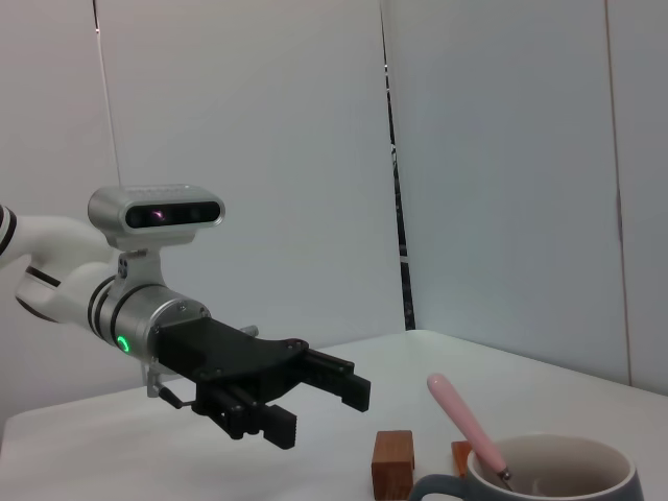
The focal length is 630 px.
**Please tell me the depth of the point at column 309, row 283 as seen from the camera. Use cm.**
approximately 93.1 centimetres

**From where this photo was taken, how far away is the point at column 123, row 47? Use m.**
approximately 0.815 metres

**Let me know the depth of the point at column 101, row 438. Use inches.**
approximately 25.7 inches

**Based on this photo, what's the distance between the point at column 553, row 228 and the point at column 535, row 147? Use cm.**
approximately 9.7 centimetres

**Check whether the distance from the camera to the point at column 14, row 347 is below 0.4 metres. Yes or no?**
no

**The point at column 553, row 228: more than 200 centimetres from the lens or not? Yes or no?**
no

